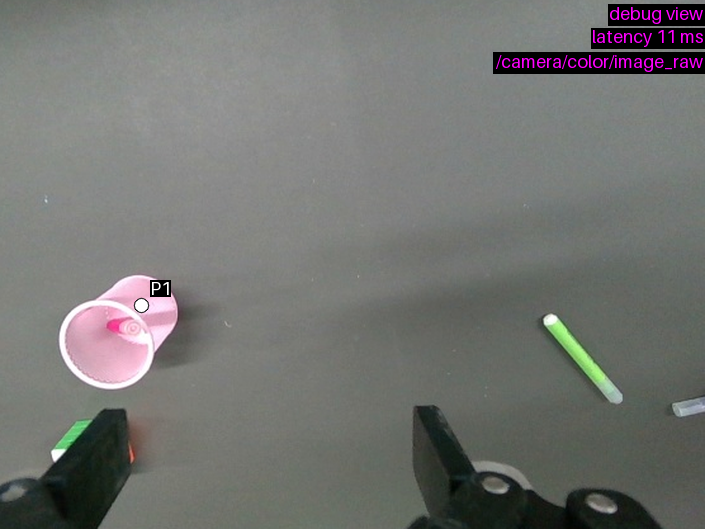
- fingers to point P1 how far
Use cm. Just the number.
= 35.4
